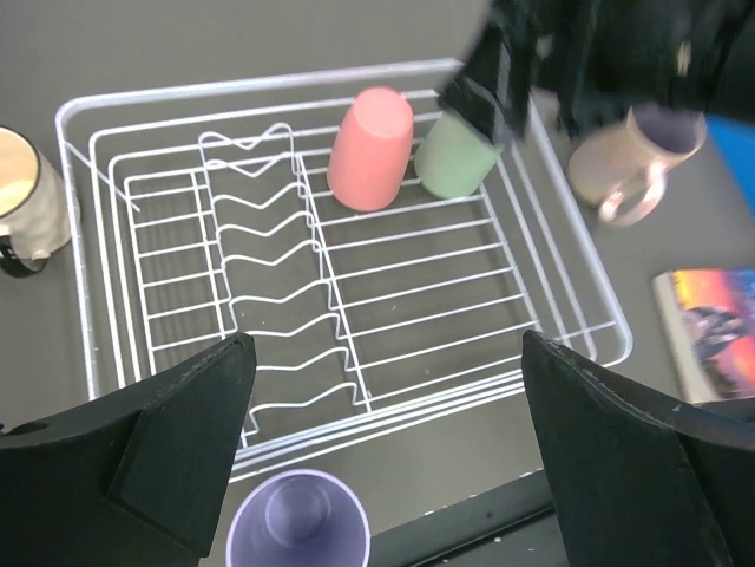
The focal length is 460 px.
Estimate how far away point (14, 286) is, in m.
0.41
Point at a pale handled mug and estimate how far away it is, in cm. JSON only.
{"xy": [622, 164], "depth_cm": 47.9}
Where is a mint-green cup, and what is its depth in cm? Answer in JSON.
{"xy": [454, 160], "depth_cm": 44.8}
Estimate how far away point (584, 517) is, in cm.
10.1
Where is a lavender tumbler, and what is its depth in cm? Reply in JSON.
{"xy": [302, 519], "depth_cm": 39.7}
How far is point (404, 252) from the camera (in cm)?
48.7
